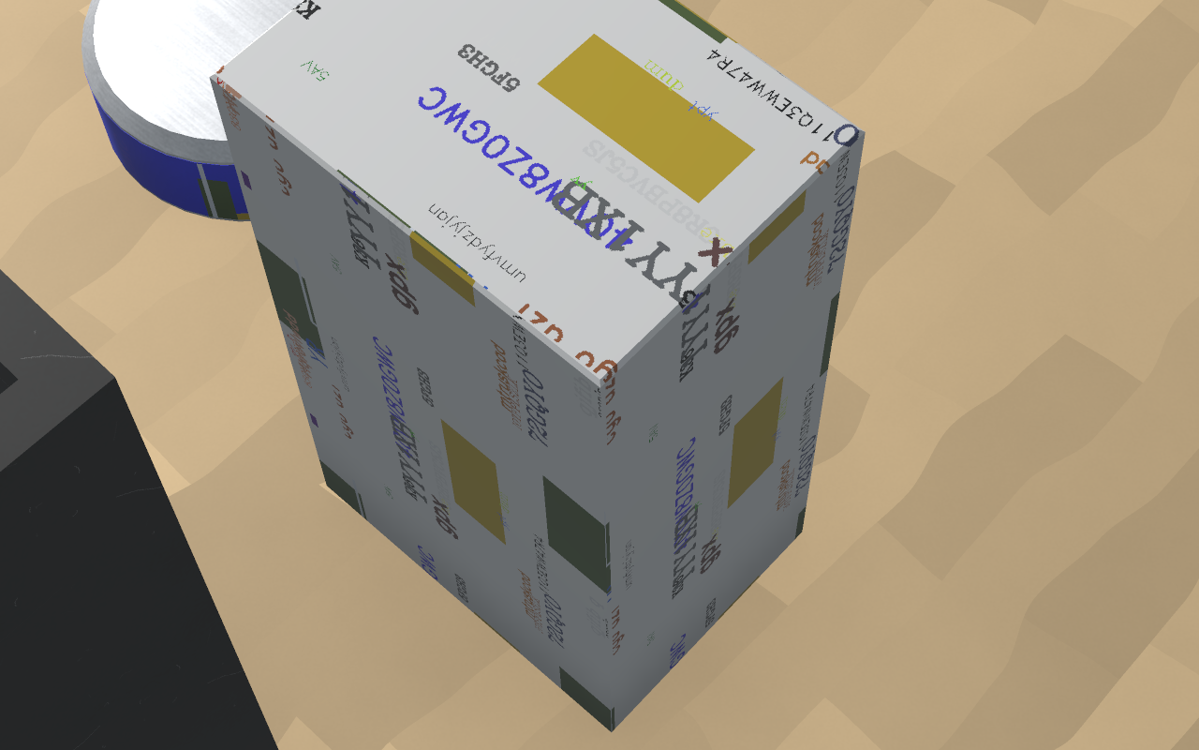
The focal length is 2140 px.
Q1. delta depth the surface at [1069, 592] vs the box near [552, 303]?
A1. 15.4 cm

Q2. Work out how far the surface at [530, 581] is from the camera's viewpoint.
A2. 45.9 cm

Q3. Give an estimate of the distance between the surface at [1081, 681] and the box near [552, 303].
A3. 20.5 cm

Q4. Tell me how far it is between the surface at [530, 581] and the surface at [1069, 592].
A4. 13.9 cm

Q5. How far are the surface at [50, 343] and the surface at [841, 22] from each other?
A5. 34.7 cm

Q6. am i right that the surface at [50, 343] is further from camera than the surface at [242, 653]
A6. nope

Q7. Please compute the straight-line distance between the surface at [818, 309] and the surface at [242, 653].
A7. 17.5 cm

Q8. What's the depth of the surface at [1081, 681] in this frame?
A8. 50.2 cm

